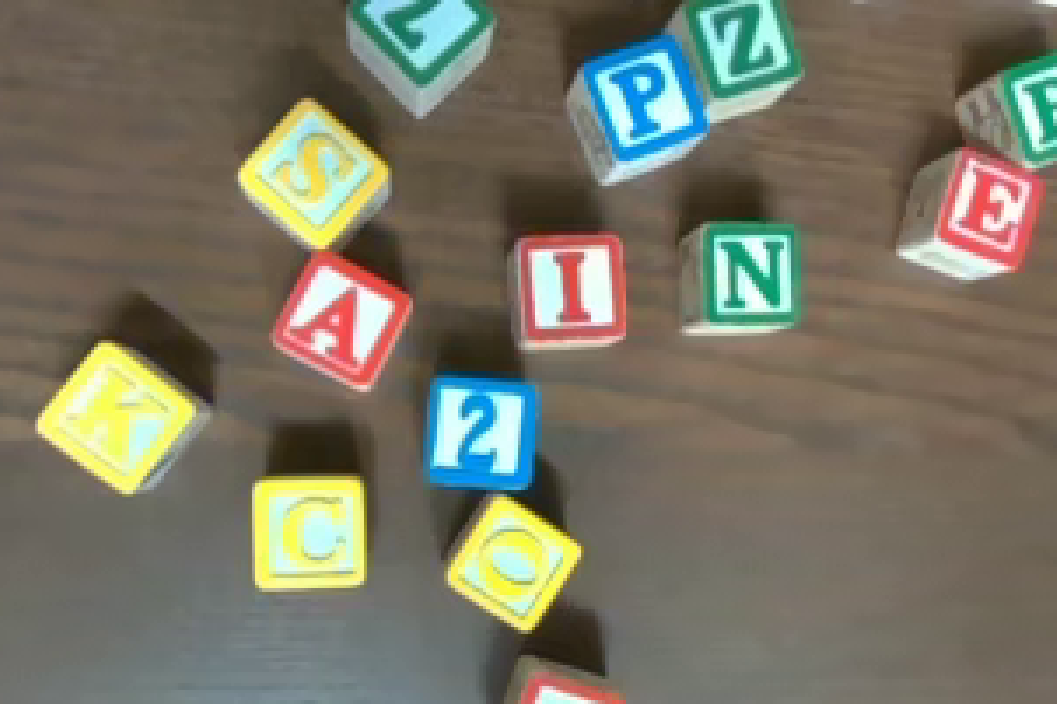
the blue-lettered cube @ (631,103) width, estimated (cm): 3.5
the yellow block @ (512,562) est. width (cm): 3.1
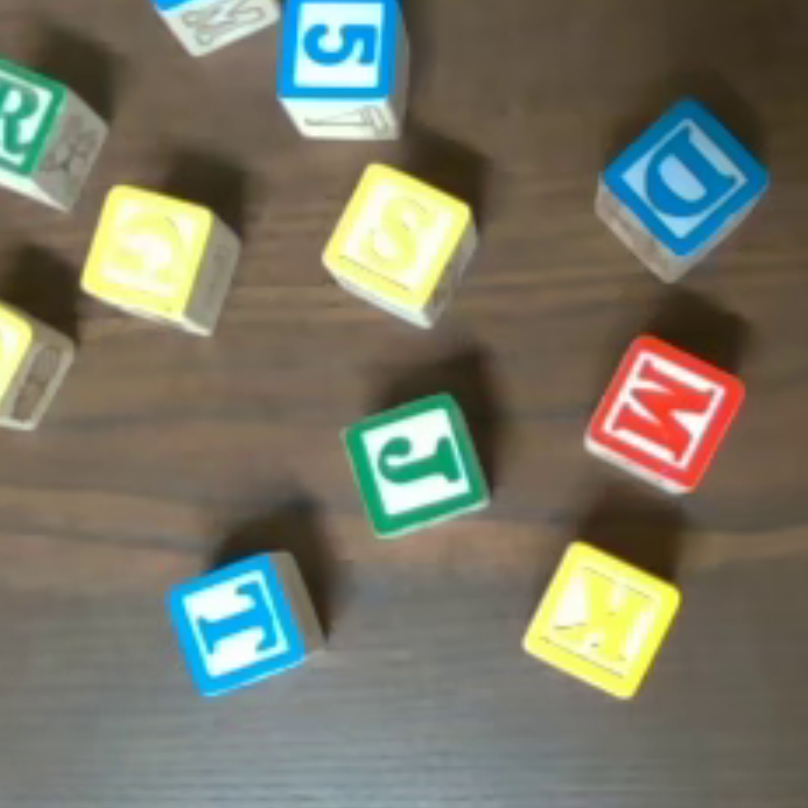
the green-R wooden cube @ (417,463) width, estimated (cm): 3.1
